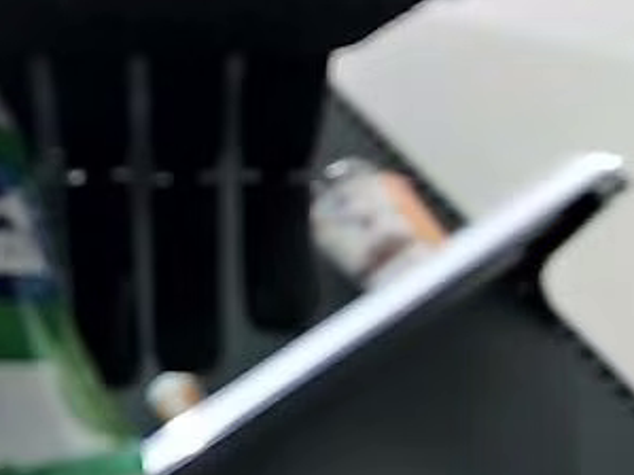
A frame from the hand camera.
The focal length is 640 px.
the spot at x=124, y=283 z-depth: 11.7 cm
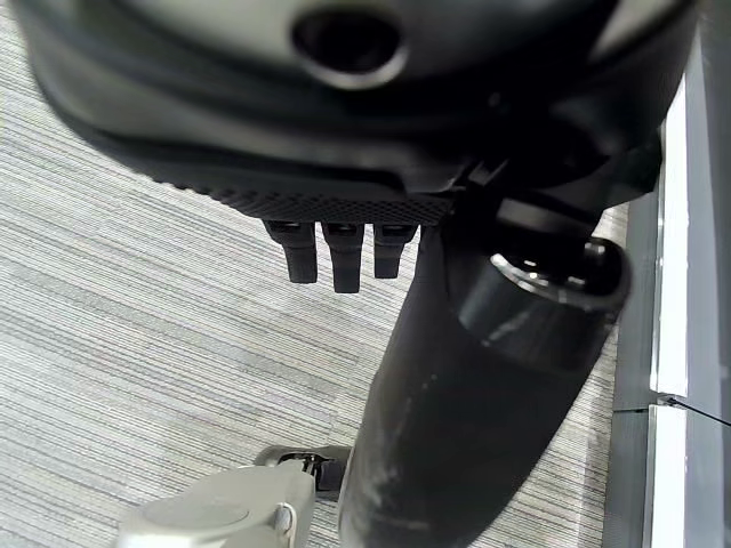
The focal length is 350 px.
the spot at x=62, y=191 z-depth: 55.0 cm
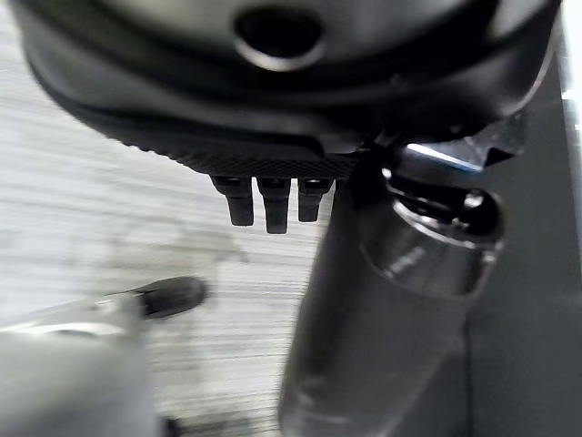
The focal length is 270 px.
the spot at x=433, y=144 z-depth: 7.2 cm
